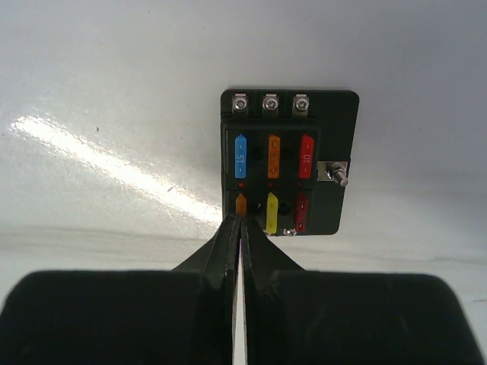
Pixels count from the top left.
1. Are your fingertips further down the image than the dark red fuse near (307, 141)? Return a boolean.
True.
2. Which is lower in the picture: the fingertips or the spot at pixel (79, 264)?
In the picture, the spot at pixel (79, 264) appears lower than the fingertips.
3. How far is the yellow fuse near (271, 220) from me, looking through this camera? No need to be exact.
About 15 centimetres.
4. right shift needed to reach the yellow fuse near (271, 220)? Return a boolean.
True
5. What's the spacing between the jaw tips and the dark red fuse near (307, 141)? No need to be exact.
About 5 centimetres from the dark red fuse near (307, 141).
